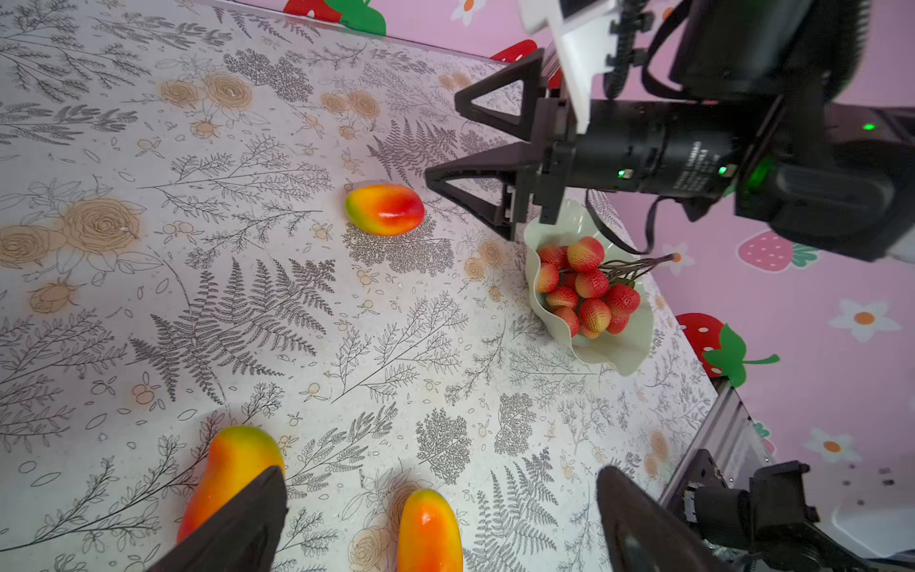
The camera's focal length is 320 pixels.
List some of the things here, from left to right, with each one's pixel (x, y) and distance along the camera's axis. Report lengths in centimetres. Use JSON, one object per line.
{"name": "red yellow mango", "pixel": [238, 454], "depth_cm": 19.9}
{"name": "red yellow mango", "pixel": [430, 540], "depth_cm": 23.4}
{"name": "light green bowl", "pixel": [625, 351], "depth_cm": 41.2}

